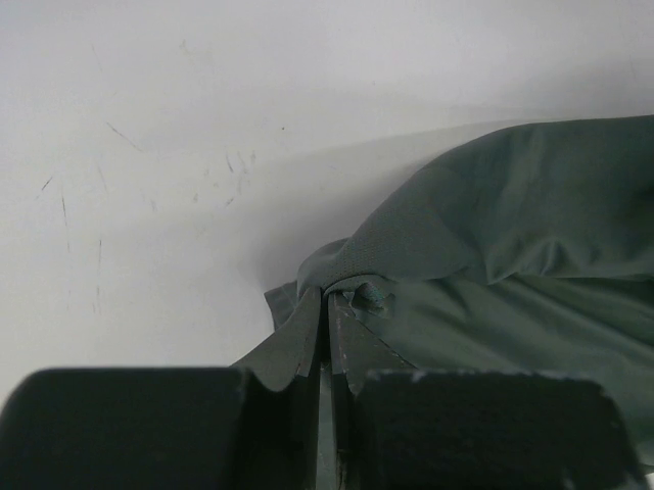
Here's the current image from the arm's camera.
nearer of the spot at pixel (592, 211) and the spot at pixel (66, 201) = the spot at pixel (592, 211)
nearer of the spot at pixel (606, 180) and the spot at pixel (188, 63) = the spot at pixel (606, 180)
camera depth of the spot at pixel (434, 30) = 32.3 cm
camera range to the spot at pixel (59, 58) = 34.9 cm
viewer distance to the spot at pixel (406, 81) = 32.2 cm
